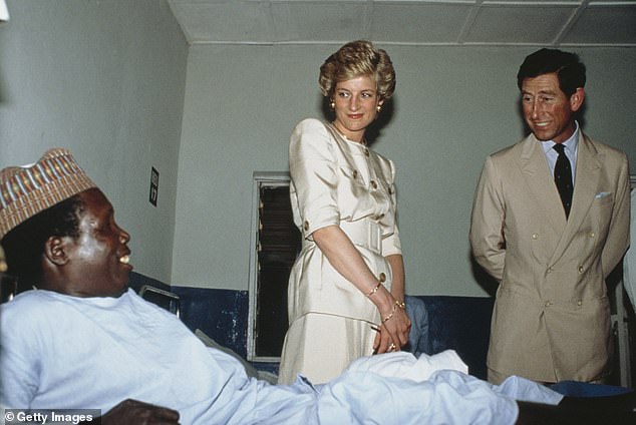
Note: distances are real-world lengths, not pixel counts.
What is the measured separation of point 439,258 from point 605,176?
2.19 meters

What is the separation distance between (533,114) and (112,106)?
2.43 m

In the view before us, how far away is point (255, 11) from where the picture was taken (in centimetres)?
496

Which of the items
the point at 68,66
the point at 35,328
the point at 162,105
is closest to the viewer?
the point at 35,328

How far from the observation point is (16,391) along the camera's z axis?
4.66 feet

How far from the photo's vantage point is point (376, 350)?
8.01 ft

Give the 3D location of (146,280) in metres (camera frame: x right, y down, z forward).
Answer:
(-1.23, 0.49, 4.35)

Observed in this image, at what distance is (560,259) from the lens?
2980mm

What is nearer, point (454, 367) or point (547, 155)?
point (454, 367)

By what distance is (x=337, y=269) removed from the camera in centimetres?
244

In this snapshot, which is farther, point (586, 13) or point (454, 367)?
point (586, 13)

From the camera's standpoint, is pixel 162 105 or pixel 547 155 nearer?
pixel 547 155

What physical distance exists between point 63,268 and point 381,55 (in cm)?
170

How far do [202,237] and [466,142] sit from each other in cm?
247

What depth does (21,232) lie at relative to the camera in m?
1.69

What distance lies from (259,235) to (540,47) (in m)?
3.05

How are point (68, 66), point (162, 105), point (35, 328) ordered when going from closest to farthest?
point (35, 328) → point (68, 66) → point (162, 105)

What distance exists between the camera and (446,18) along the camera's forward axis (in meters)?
5.05

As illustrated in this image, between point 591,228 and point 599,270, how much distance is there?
0.76 ft

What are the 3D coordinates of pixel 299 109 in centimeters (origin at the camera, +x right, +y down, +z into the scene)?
(-17, -92, 540)

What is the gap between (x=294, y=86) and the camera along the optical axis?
17.9 ft

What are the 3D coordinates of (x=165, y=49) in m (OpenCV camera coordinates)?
(-1.21, -1.29, 4.77)

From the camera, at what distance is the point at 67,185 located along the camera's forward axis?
1761mm
